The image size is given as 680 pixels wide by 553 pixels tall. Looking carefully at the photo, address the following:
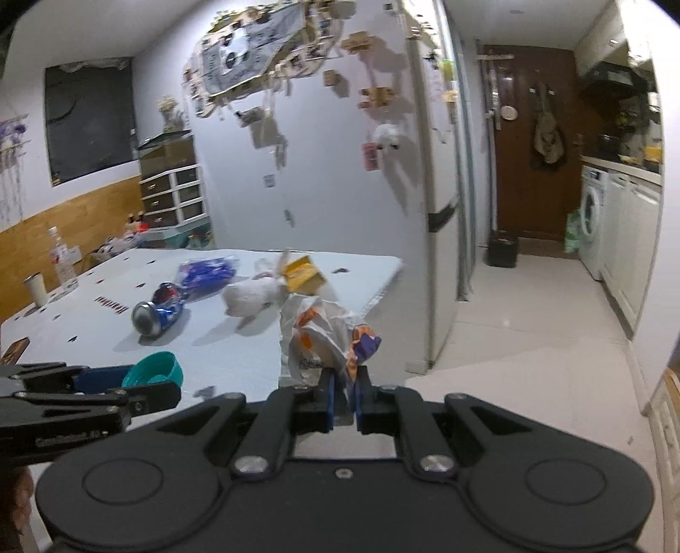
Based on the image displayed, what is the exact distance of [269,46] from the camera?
0.969 m

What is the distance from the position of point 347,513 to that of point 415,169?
1.093 metres

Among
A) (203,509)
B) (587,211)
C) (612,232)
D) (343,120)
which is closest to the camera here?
(203,509)

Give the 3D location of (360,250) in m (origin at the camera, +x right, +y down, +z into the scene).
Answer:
(0.050, -0.180, 1.248)

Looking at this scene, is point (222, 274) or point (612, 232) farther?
point (612, 232)

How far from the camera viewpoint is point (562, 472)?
0.045 metres

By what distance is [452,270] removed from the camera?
149.5 cm

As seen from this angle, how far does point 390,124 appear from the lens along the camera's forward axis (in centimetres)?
93.9

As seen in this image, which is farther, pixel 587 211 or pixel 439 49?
pixel 587 211

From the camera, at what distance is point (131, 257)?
0.993m

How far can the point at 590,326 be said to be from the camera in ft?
4.664

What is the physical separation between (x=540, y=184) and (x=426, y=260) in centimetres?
216.0

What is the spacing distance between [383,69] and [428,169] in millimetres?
389

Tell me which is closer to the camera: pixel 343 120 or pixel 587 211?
pixel 343 120

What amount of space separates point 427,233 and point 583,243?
198.9 cm

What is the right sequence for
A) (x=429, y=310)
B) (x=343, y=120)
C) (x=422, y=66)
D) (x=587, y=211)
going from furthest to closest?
(x=587, y=211) → (x=429, y=310) → (x=343, y=120) → (x=422, y=66)

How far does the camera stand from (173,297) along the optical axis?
1.518ft

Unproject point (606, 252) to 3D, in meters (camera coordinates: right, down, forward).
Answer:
(1.784, -0.303, 1.633)

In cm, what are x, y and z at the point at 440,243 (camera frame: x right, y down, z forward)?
(36.3, -20.4, 118.9)

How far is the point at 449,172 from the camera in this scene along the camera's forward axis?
121.8cm

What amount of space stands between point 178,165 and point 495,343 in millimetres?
1839

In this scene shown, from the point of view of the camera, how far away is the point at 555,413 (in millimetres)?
1000

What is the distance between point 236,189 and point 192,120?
497 millimetres
